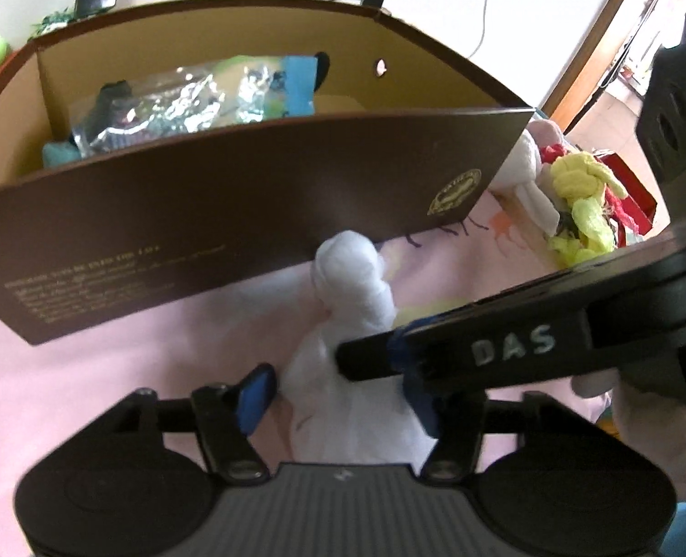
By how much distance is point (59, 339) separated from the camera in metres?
0.133

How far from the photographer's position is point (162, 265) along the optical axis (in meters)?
0.130

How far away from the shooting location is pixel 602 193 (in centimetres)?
23.2

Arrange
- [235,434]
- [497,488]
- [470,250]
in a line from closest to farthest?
[497,488]
[235,434]
[470,250]

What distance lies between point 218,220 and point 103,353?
99 millimetres

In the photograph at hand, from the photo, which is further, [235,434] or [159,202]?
[159,202]

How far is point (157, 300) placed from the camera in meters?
0.154

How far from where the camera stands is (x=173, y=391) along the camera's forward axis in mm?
141

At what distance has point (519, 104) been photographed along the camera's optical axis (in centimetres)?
17.8

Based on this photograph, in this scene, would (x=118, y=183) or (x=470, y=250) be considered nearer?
(x=118, y=183)

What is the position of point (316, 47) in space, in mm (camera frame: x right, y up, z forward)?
(-26, 223, 270)

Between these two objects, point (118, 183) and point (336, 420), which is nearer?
point (118, 183)

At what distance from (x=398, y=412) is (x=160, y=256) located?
12.5 centimetres

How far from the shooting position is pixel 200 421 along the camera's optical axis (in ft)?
0.251

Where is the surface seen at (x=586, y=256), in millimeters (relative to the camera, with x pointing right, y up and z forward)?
(212, 20, 237)

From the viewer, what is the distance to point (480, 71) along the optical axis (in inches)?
7.64

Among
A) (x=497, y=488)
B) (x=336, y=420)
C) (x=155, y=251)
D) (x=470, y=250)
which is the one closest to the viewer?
(x=497, y=488)

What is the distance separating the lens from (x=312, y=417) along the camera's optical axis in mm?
144

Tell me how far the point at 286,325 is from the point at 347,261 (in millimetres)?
48

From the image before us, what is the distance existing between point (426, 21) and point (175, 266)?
0.880 metres

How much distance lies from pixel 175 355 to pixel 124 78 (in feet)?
0.767

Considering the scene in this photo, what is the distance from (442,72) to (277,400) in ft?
0.844

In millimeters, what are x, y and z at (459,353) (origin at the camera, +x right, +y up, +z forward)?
(30, -19, 81)
